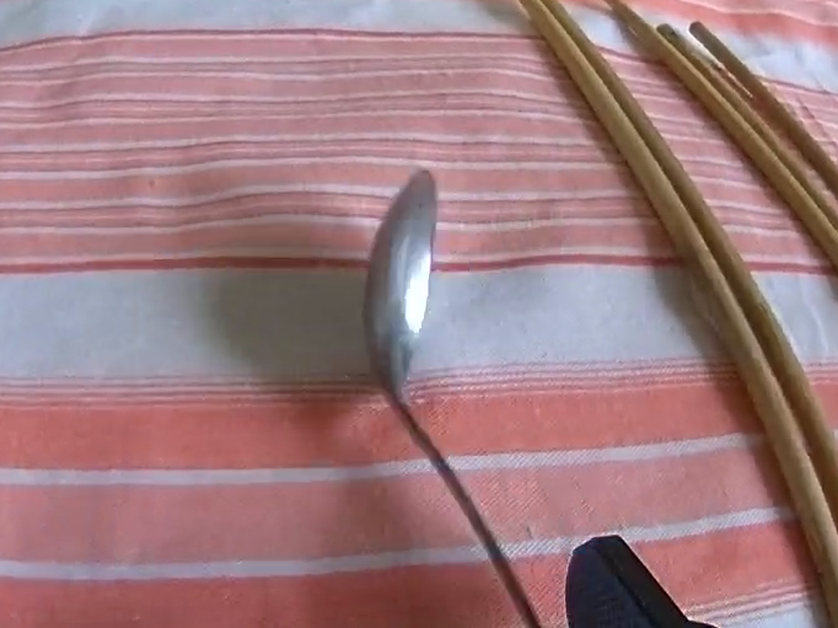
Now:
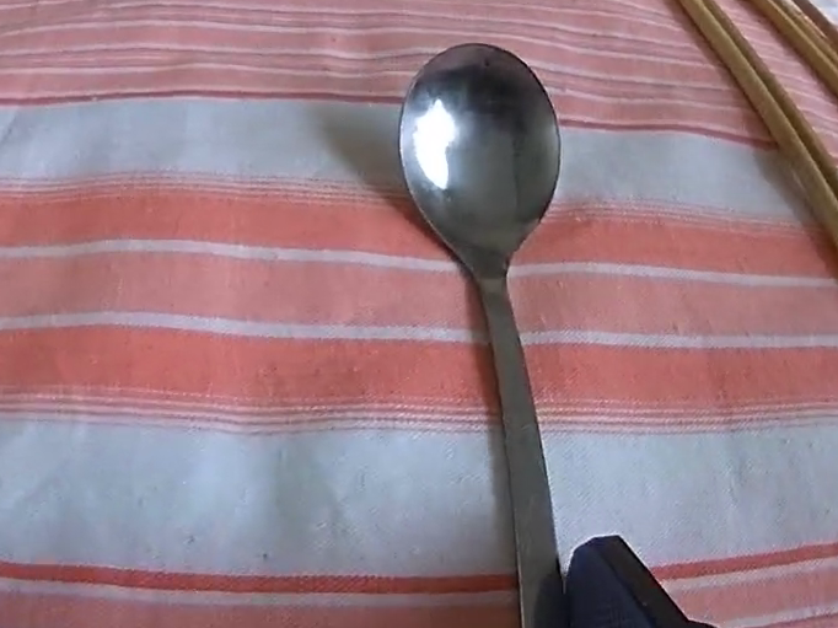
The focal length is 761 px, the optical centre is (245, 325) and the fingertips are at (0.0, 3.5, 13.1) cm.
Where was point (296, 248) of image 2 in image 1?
[79, 470]
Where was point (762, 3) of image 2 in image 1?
[678, 66]
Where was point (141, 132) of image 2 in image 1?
out of view
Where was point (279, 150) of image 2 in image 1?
[74, 338]
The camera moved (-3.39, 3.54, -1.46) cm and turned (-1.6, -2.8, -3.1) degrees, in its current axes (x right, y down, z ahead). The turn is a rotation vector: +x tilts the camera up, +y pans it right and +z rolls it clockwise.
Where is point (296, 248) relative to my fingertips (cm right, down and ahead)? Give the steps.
In image 1: (79, 470)
Lens distortion: small
Corrected for the turn = (79, 470) rotated by (1.6, 2.8, 3.1) degrees = (111, 439)
Shift in y = 439 − 248 = 191 px
Pixels from centre = 439 − 325 = 114 px
Depth = (focal length × move down − pixels from centre × move ahead) / shift = (761 × 3.54 − 114 × (-1.46)) / 191 = (2693.94 − (-166.44)) / 191 = 2860.38 / 191 = 15.0 cm
Right of the camera = (x − centre x) × depth / focal length = (296 − 245) × 15.0 / 761 = 1.0 cm
Down from the camera = (y − centre y) × depth / focal length = (248 − 325) × 15.0 / 761 = -1.5 cm
From the fingertips = (right, down, depth) − fingertips = (1.0, -1.5, 15.0) − (0.0, 3.5, 13.1) = (1.0, -5.0, 1.9) cm
Is that point where the fingertips would close? no
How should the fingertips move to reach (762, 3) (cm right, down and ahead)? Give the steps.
In image 1: (678, 66)
Lens distortion: too large to triangulate
Estimated depth ≈ 20.3 cm
Right of the camera ≈ 18.1 cm
Down from the camera ≈ -11.3 cm
From the fingertips = (right, down, depth) − fingertips = (18.1, -11.3, 20.3) − (0.0, 3.5, 13.1) = (18.1, -14.8, 7.2) cm
Is that point where the fingertips would close? no
